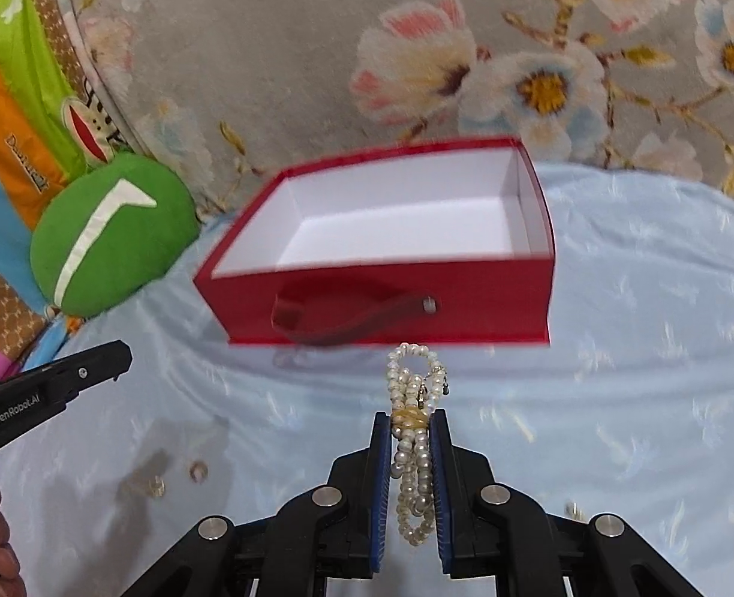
farther from camera: the spot at 192,102 than the spot at 665,342? Reply YES or NO.
YES
Need depth of the spot at 259,205 from the camera.
459 millimetres
How long would a straight line from the spot at 310,252 to the spot at 306,228 be?
69 millimetres
Is the spot at 306,228 nearer the camera than the spot at 151,422 is? Reply YES or NO.
NO
What's the spatial distance between the spot at 259,205 and the spot at 573,366?
402 millimetres
Let me check the distance from the spot at 192,102 to the spot at 665,342.
718 millimetres
